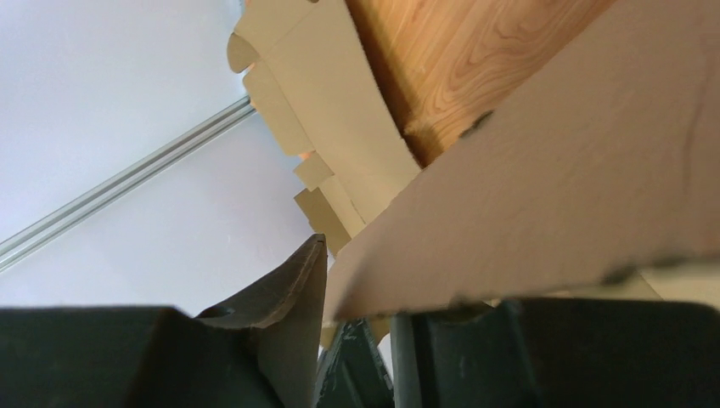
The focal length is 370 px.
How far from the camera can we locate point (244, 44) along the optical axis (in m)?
0.601

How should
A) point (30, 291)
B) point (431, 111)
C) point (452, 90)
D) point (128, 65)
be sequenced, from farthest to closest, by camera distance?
point (30, 291), point (128, 65), point (431, 111), point (452, 90)

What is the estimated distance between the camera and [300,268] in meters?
0.106

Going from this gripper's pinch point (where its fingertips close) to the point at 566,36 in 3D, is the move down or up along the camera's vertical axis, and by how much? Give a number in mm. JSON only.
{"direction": "up", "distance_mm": 134}

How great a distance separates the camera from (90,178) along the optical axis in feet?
2.161

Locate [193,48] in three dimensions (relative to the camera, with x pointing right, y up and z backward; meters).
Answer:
(-0.267, 0.250, -0.591)

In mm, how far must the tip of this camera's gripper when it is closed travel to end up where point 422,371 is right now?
96

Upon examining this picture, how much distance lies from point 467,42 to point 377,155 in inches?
9.49

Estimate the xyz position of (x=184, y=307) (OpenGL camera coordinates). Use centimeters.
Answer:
(-32.4, -19.9, -68.3)

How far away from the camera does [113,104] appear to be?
0.562 m

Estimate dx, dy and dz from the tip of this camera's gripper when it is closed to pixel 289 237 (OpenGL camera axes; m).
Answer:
(-0.136, -0.057, -0.619)

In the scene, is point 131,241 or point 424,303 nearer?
point 424,303

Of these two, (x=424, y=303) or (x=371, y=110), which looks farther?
(x=371, y=110)

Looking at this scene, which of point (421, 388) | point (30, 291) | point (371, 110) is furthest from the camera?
point (30, 291)

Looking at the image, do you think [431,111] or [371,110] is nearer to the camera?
[431,111]

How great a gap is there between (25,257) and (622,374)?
876mm

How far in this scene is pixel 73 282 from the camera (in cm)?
65.3

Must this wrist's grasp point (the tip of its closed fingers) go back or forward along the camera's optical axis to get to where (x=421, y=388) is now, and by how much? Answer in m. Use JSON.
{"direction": "back", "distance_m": 0.086}

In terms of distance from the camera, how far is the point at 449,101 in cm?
37.3

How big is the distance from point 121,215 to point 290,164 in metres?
0.350

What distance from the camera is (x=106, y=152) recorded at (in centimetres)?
63.9

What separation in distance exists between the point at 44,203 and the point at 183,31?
15.44 inches

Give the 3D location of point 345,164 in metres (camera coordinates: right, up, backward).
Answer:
(-0.018, 0.064, -0.626)

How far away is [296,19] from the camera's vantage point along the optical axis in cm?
47.1

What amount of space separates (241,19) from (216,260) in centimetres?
44.2

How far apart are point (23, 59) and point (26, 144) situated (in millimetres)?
147

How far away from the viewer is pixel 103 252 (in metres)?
0.680
